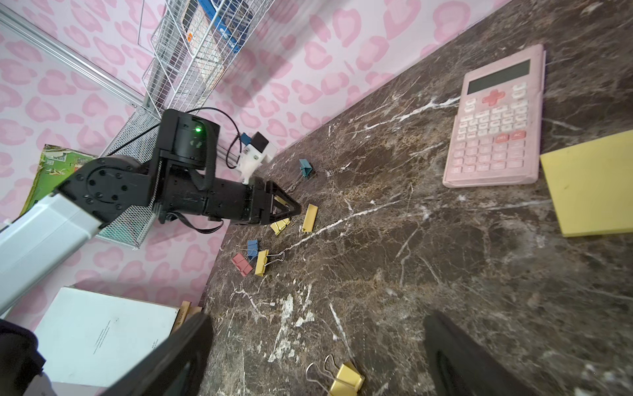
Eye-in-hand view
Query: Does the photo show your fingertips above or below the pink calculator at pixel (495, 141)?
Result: Below.
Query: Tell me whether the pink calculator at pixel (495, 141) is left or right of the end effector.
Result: Right.
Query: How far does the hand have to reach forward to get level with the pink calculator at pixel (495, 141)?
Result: 17.9 cm.
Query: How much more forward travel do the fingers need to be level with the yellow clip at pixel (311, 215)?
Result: 33.3 cm.
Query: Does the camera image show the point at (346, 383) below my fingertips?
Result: Yes.
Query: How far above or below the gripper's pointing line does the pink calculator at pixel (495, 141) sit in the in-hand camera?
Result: 3.3 cm up.
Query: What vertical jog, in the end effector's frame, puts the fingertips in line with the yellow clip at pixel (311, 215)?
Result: 14.5 cm down.
